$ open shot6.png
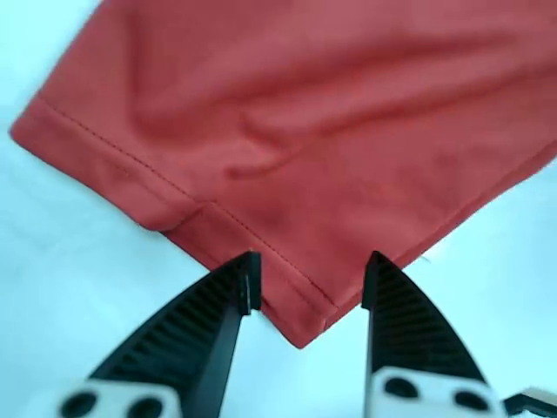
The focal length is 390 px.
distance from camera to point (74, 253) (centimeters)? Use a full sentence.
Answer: In camera coordinates, point (74, 253) has a depth of 17.4 cm.
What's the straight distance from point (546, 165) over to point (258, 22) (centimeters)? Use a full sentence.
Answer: Between point (546, 165) and point (258, 22), the distance is 12.7 cm.
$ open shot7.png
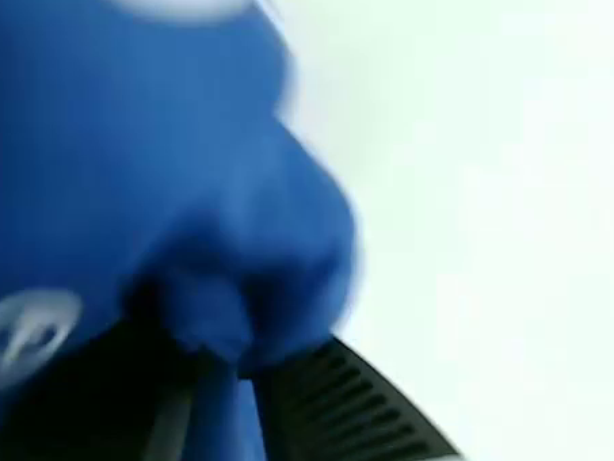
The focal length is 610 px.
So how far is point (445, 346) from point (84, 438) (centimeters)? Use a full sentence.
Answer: The estimated distance from point (84, 438) to point (445, 346) is 10.2 cm.
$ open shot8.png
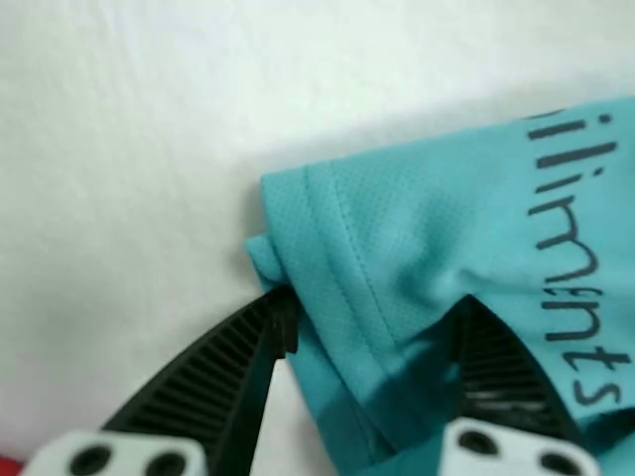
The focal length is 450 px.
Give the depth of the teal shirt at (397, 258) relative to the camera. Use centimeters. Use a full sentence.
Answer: The teal shirt at (397, 258) has a depth from the camera of 10.5 cm.
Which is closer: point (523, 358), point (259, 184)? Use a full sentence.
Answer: For point (523, 358) versus point (259, 184), closer to the camera is point (523, 358).
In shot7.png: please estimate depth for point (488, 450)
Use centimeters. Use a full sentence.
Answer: Point (488, 450) sits 17.2 cm from the camera.
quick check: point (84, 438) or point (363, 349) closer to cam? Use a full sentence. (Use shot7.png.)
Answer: Of point (84, 438) and point (363, 349), the shallower in depth is point (84, 438).
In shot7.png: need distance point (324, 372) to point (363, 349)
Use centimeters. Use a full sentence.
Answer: The segment joining point (324, 372) and point (363, 349) has a length of 5.8 cm.
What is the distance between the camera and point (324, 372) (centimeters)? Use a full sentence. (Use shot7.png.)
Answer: Point (324, 372) lies at roughly 10.7 cm from the camera.
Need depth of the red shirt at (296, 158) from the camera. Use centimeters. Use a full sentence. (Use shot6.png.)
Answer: The red shirt at (296, 158) has a depth from the camera of 15.9 cm.
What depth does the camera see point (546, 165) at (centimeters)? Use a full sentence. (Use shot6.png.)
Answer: Along the camera's viewing axis, point (546, 165) is 16.1 cm out.
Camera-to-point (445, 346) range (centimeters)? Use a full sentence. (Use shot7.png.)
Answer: Point (445, 346) has a depth from the camera of 16.2 cm.
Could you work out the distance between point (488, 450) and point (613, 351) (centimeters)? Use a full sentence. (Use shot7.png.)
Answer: The distance from point (488, 450) to point (613, 351) is 4.2 cm.
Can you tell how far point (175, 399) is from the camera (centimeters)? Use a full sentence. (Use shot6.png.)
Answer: The distance from the camera to point (175, 399) is 7.3 cm.
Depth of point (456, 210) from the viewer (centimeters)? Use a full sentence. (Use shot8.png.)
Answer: The depth of point (456, 210) is 10.1 cm.
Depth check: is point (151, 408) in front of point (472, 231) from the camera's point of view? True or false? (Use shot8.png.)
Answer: True
